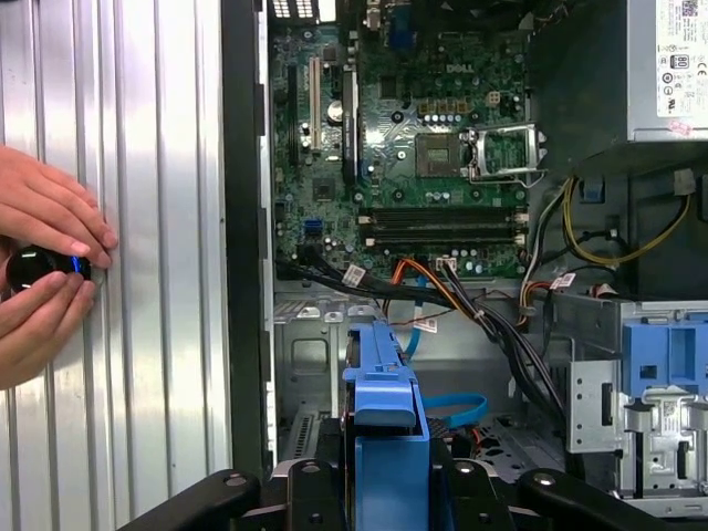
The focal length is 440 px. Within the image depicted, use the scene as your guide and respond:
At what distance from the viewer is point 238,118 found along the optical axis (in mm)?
264

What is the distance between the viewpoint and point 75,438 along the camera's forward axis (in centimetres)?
44.5

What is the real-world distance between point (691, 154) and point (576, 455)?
23.6 centimetres

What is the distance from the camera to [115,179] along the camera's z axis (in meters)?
0.437

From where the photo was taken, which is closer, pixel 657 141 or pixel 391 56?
pixel 657 141

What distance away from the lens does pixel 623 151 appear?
311mm

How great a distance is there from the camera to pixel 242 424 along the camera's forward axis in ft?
0.883

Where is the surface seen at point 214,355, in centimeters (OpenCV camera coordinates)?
(-13.9, 8.7, 44.5)

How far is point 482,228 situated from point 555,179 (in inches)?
3.62

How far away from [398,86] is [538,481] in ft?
1.275

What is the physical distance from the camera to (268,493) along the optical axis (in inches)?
4.29

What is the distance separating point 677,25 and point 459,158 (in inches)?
7.27

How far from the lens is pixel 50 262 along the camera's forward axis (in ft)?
1.280

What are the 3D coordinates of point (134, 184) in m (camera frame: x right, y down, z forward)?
(-0.218, -0.087, 0.439)

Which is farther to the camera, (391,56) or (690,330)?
(391,56)

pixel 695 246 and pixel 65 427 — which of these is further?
pixel 65 427

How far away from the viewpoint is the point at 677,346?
28.1 cm
